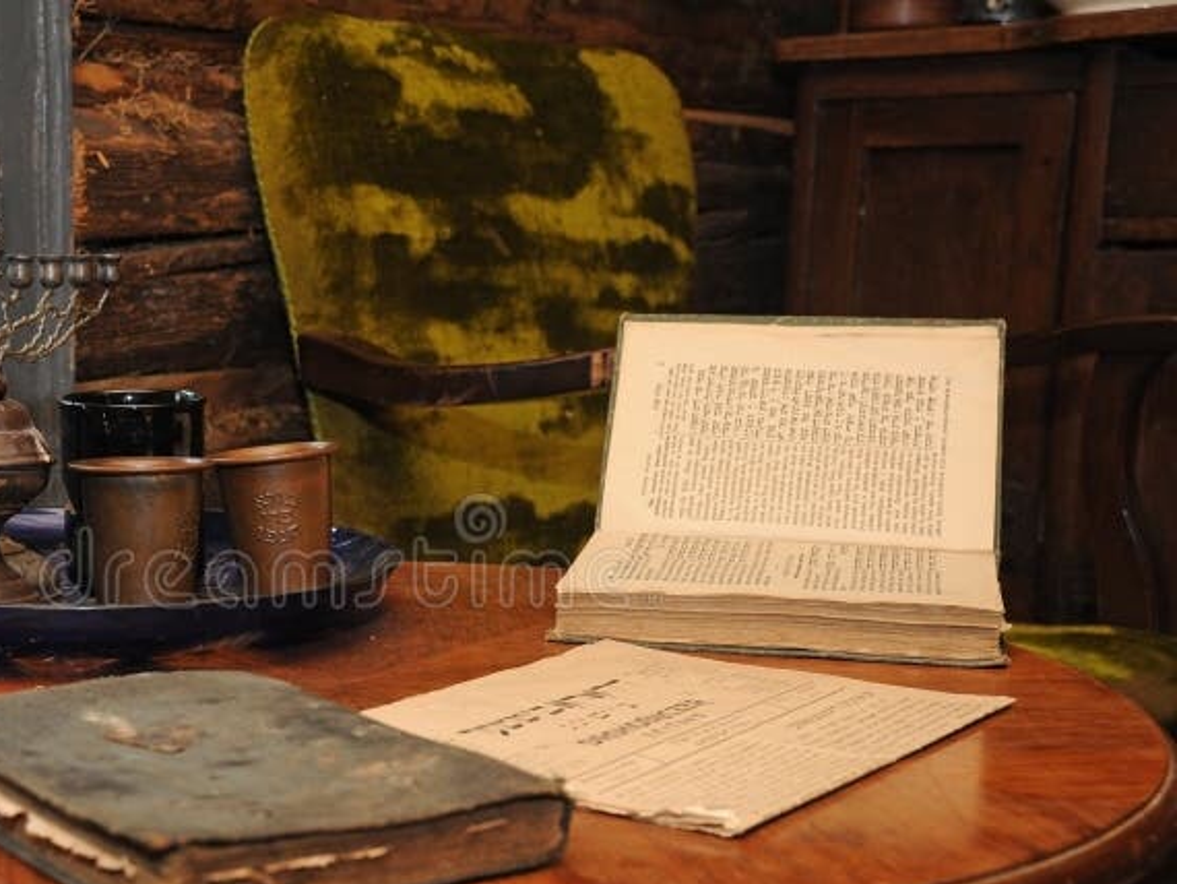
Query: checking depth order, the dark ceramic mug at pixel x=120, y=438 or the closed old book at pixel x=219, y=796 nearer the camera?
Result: The closed old book.
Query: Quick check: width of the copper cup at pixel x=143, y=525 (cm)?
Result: 7.5 cm.
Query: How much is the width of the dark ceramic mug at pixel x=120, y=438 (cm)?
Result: 8.1 cm.
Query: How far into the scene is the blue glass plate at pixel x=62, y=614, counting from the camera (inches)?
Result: 53.4 in.
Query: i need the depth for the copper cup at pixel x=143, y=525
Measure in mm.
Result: 1421 mm.
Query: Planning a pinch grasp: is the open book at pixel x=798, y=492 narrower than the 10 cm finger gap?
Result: No.
